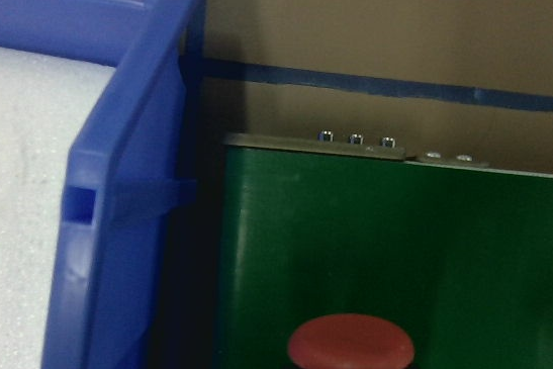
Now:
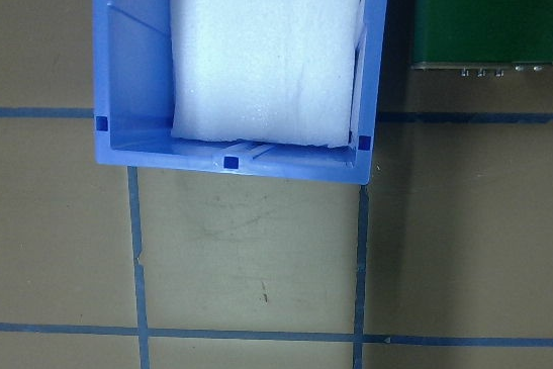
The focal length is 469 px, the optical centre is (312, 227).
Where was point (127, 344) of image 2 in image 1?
out of view
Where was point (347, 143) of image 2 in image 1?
out of view
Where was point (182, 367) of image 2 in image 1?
out of view
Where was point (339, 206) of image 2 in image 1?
out of view
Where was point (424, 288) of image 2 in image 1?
out of view
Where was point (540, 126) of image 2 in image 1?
out of view
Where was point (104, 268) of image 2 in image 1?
out of view
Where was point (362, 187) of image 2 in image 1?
out of view
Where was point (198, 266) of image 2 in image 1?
out of view
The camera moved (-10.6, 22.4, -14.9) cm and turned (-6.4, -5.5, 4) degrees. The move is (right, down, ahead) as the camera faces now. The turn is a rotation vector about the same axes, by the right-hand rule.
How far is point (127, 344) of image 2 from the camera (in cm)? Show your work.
In image 1: out of view, so can't triangulate
Depth ≈ 53.2 cm
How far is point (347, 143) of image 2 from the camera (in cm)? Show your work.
In image 1: out of view, so can't triangulate
Depth ≈ 43.8 cm
